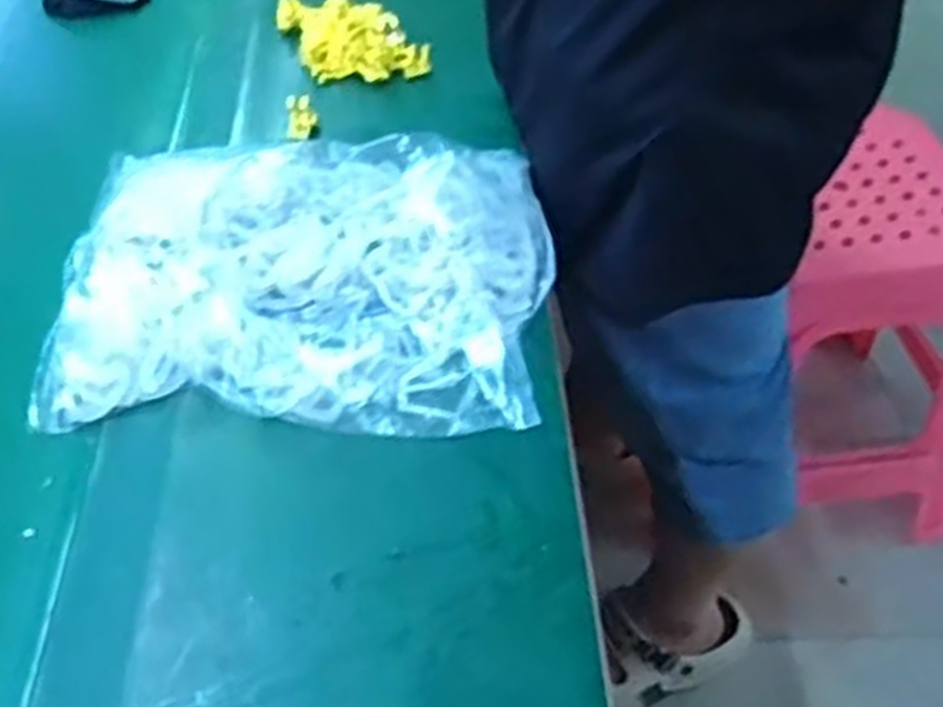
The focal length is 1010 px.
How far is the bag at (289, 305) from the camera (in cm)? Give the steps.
Edges: (63, 279), (554, 282)
Real size ≈ 34.4 cm
Apparent size = √((554 − 63)² + (282 − 279)²) = 491 px
Depth = focal length × real size / apparent size = 1010 × 34.4 / 491 = 70.8 cm
